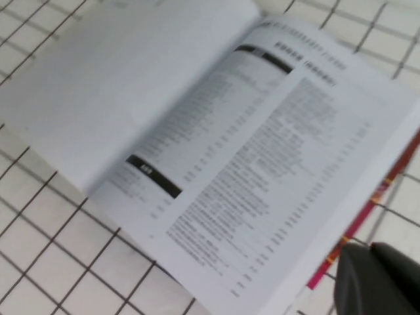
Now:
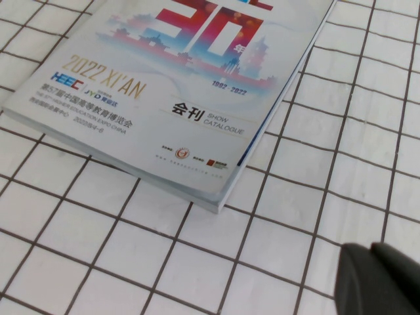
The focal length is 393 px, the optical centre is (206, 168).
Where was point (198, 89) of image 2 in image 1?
[265, 212]
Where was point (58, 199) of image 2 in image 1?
[121, 303]
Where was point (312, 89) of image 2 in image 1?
[387, 232]
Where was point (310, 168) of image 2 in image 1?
out of view
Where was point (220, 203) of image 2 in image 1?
out of view
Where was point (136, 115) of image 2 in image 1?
[202, 230]
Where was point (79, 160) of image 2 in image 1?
[146, 262]
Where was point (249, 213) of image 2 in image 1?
out of view
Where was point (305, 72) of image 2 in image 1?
[385, 208]
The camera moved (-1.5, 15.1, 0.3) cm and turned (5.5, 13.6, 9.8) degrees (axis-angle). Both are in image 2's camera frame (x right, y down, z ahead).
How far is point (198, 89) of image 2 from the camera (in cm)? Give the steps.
Same point in image 1: (265, 212)
Lens distortion: small
Corrected for the turn = (265, 212) rotated by (-5.5, -13.6, -9.8) degrees = (182, 247)
Shift in y = 247 − 89 = 158 px
Pixels from centre = 247 − 168 = 79 px
Depth = (focal length × move down − pixels from centre × move ahead) ÷ shift = (393 × 15.1 − 79 × 0.3) ÷ 158 = (5934.3 − 23.7) ÷ 158 = 5910.6 ÷ 158 = 37.4 cm
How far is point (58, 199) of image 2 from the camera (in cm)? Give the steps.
Same point in image 1: (121, 303)
Lens distortion: small
Corrected for the turn = (121, 303) rotated by (-5.5, -13.6, -9.8) degrees = (42, 382)
Shift in y = 382 − 199 = 183 px
Pixels from centre = 382 − 168 = 214 px
Depth = (focal length × move down − pixels from centre × move ahead) ÷ shift = (393 × 15.1 − 214 × 0.3) ÷ 183 = (5934.3 − 64.2) ÷ 183 = 5870.1 ÷ 183 = 32.1 cm
